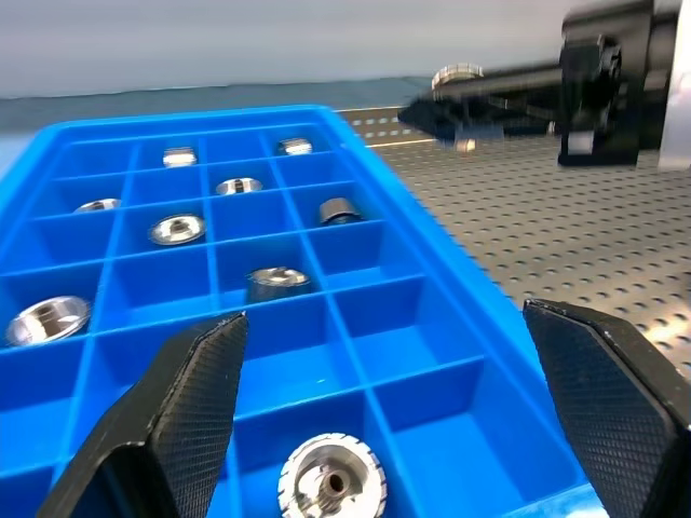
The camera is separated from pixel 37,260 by 232mm.
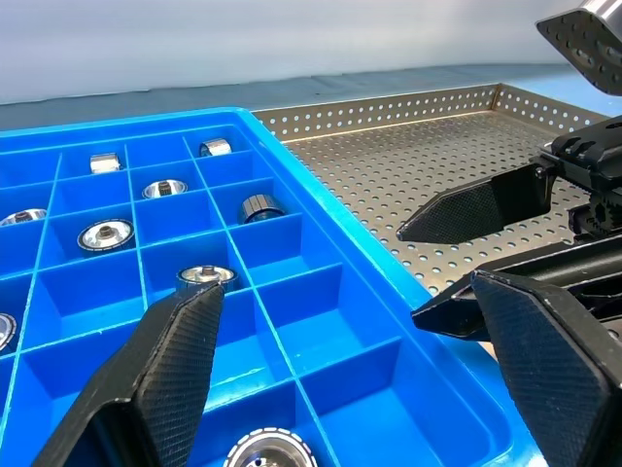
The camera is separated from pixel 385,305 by 180mm.
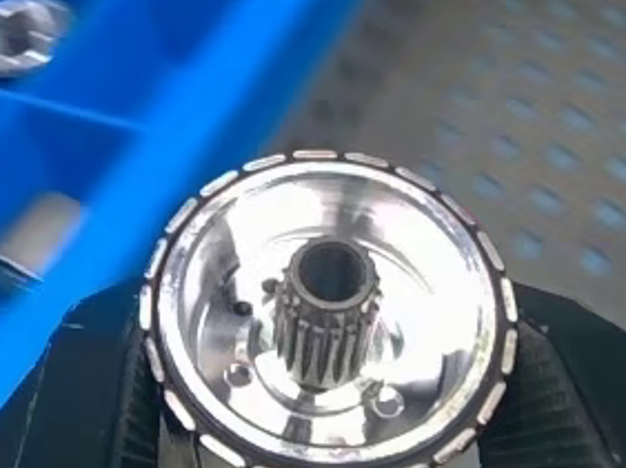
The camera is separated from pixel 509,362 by 85mm.
